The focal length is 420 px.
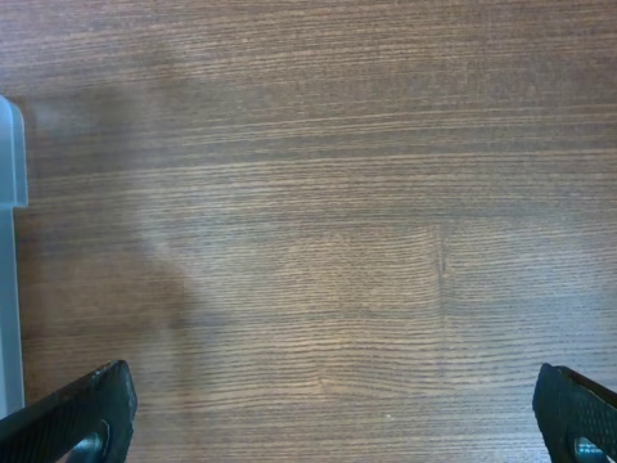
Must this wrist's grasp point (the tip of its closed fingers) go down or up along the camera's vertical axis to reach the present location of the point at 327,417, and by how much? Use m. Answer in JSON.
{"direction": "down", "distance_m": 0.078}

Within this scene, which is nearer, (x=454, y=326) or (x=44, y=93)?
(x=454, y=326)

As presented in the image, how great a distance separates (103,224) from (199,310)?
8.2 centimetres

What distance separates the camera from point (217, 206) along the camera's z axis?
0.869 ft

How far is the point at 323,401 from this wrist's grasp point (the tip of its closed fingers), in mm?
172

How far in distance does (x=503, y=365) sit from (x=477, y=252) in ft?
0.230

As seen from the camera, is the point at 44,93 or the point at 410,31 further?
the point at 44,93

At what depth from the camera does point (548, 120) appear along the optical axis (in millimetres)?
246

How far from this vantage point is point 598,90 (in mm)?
244

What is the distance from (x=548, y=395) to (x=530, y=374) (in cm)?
18.1

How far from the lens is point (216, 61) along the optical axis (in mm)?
269

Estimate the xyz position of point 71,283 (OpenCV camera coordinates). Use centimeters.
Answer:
(-14.7, 3.2, 27.2)

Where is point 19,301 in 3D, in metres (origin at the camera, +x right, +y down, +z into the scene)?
(-0.179, 0.044, 0.274)

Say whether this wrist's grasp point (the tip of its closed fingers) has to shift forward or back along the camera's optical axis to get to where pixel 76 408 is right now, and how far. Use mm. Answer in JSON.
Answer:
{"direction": "back", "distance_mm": 18}

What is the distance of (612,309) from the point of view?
237mm

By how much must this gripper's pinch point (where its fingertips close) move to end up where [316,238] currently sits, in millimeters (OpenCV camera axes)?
(-2, -30, 163)

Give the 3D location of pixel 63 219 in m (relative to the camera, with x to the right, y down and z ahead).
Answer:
(-0.153, -0.008, 0.275)

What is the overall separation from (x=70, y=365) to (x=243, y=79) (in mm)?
208

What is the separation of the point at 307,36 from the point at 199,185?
4.58 inches

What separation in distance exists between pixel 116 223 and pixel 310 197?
0.123 meters

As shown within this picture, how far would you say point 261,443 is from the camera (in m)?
0.255

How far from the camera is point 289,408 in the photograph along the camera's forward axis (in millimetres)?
254

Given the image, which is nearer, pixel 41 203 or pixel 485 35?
pixel 485 35

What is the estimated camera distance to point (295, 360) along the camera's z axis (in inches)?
10.06

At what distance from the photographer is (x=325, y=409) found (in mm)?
252
